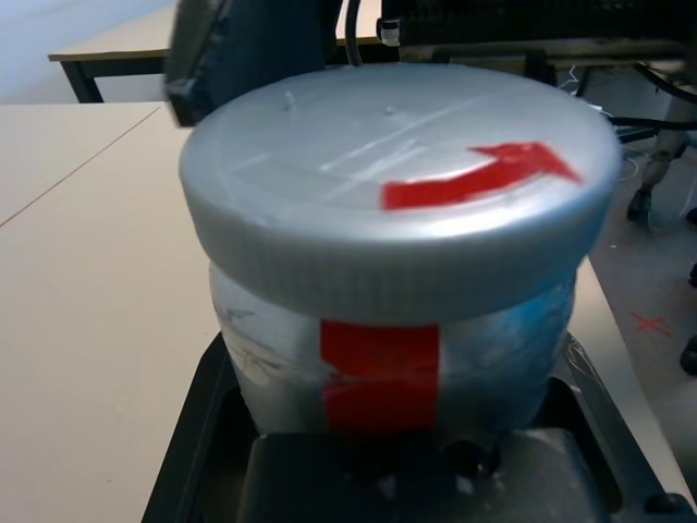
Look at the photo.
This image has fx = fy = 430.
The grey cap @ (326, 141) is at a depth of 2.5 inches.
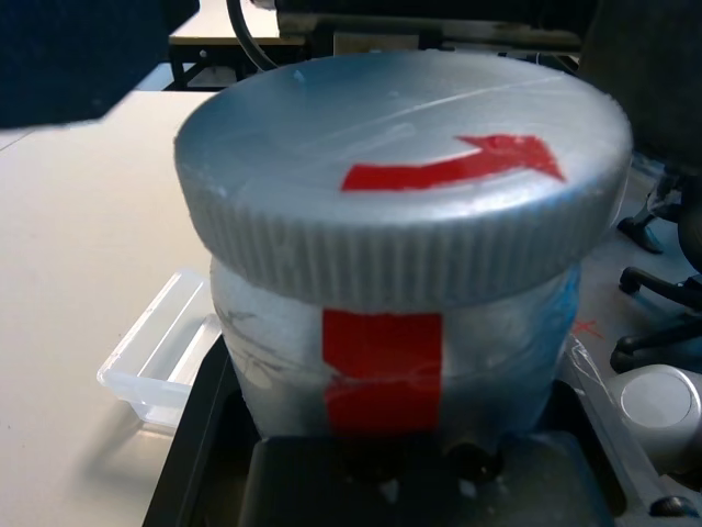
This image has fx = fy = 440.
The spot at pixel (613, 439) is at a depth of 2.8 inches.
